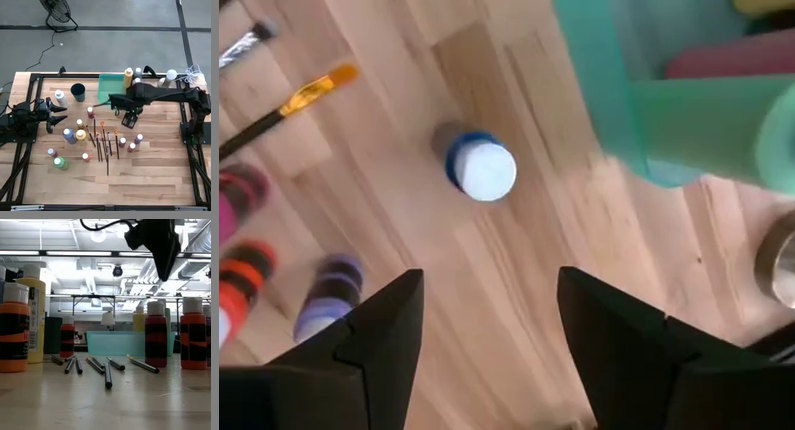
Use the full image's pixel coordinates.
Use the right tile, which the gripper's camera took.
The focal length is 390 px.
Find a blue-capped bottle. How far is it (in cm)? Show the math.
Pixel: (477, 167)
Endpoints: (459, 189), (503, 144)
Size in pixels = √((503 - 459)² + (189 - 144)²) = 63 px
Real size ≈ 2.9 cm
Depth = focal length · real size / size in pixels = 390 · 2.9 / 63 = 18.0 cm
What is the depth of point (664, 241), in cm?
32.6
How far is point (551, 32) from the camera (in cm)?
25.9
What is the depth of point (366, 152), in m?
0.263
